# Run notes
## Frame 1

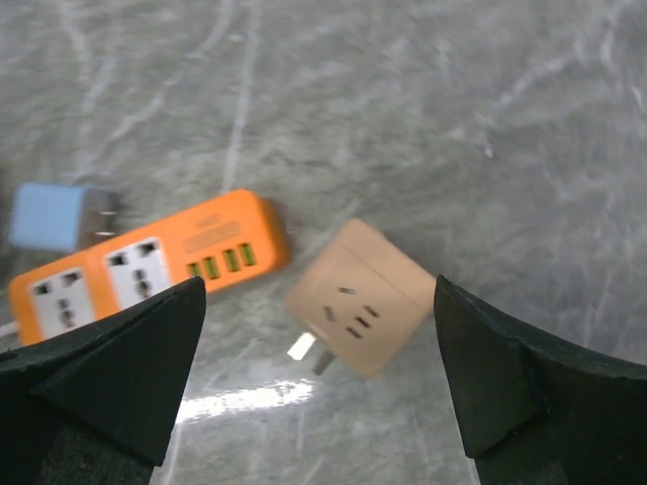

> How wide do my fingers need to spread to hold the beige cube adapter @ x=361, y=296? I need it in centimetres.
about 5.6 cm
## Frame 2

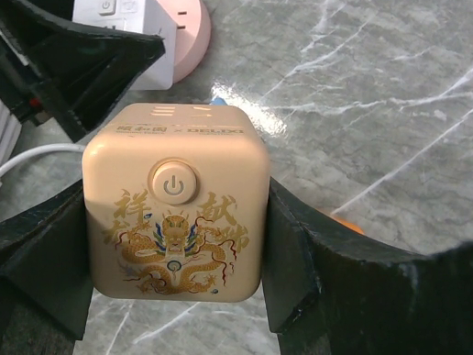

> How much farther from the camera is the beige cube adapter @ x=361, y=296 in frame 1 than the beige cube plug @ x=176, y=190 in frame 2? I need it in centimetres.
7.9 cm
